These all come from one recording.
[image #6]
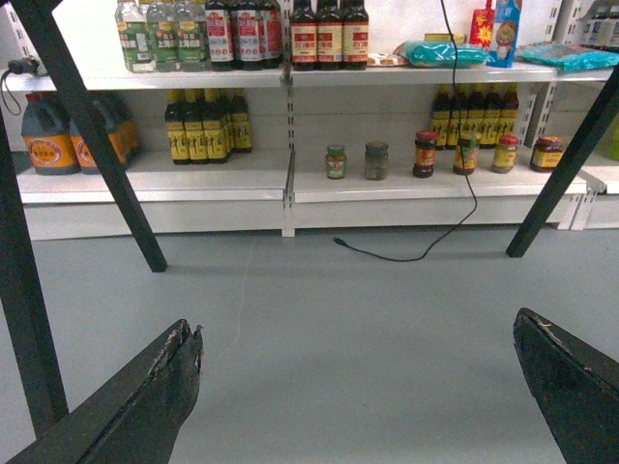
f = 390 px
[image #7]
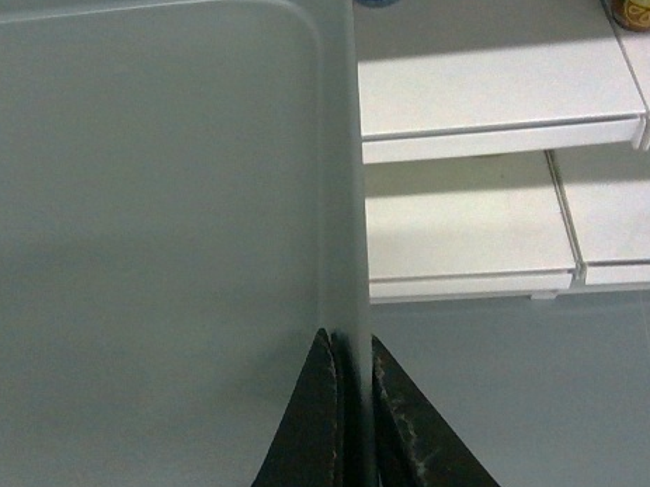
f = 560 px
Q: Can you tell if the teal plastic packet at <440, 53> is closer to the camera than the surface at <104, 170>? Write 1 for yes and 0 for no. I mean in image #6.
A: 0
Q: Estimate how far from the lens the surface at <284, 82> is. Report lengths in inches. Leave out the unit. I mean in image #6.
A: 41.7
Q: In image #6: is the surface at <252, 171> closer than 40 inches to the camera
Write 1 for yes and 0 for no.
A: 0
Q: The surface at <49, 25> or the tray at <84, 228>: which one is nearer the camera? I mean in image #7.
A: tray at <84, 228>
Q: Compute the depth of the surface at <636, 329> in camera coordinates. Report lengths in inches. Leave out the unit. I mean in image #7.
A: 35.1
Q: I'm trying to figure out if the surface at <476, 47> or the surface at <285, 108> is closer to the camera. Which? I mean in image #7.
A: surface at <285, 108>
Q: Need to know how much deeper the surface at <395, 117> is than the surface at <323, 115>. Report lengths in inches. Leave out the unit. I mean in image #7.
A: 19.3
